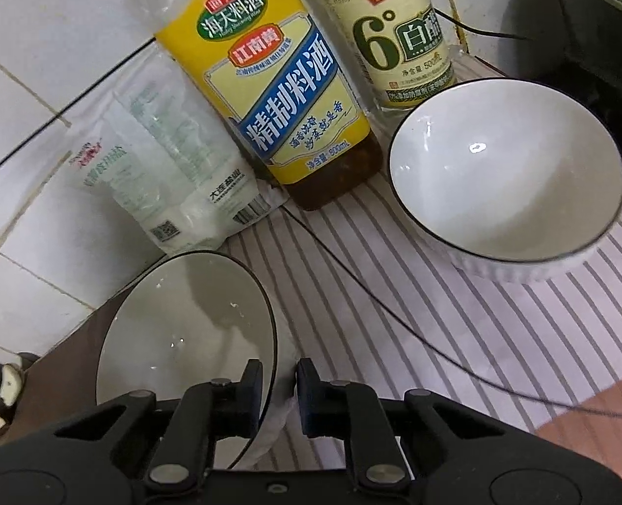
Say the depth of the surface at column 296, row 55. [centimetres]
17.7 cm

Could you check which is nearer to the camera, the surface at column 208, row 313 or the surface at column 351, row 279?
The surface at column 208, row 313

Compare the depth of the surface at column 468, row 247 and the surface at column 519, row 302; which is closer to the camera?
The surface at column 519, row 302

how far between the surface at column 468, row 247 and the surface at column 325, row 65
[centimetres]
12.7 cm

